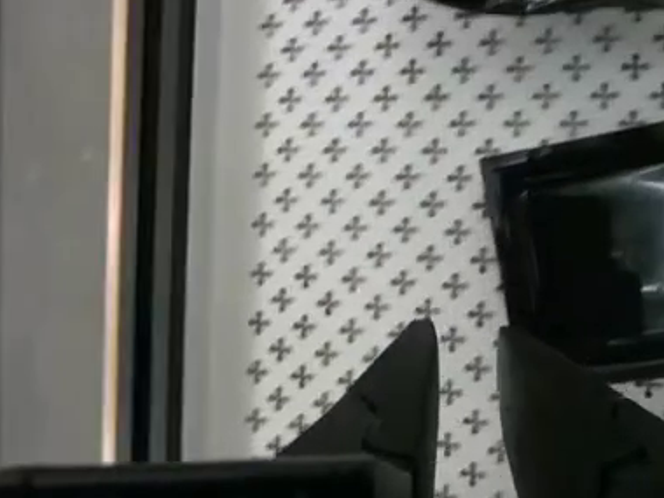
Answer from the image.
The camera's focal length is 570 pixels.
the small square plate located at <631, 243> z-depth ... 140 millimeters.
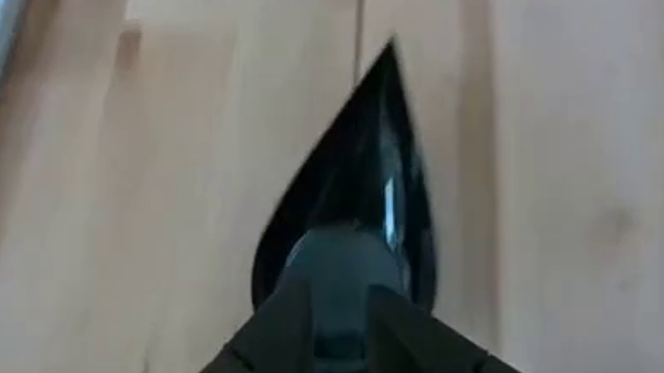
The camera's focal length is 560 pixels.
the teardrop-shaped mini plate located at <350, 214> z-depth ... 153 millimeters.
